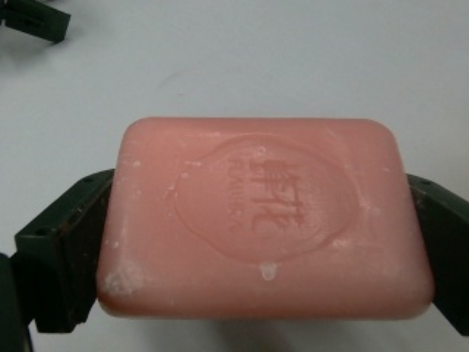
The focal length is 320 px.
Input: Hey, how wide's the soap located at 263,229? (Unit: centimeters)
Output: 4.9 centimeters
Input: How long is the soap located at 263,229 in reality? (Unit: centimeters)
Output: 7.3 centimeters
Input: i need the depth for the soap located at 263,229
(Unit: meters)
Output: 0.072 meters
